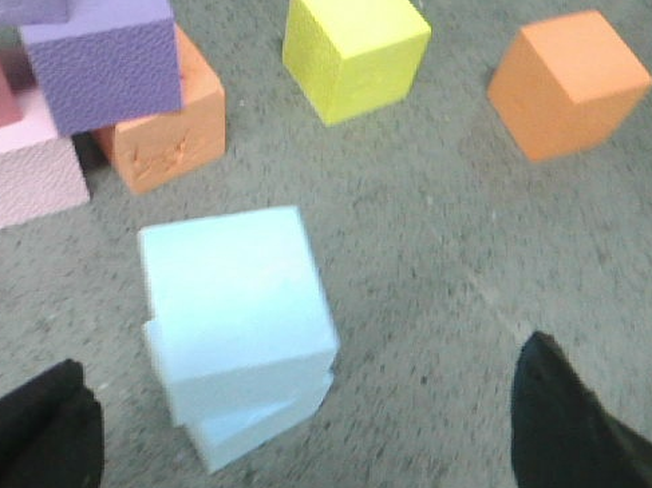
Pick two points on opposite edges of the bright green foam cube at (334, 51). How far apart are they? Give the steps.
Physical size ≈ 9.0 cm
Edge pixels: (283, 51), (423, 51)
Size in pixels = 423 − 283 = 140 px
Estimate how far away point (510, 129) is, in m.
0.435
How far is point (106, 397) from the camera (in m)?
0.319
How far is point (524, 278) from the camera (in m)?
0.387
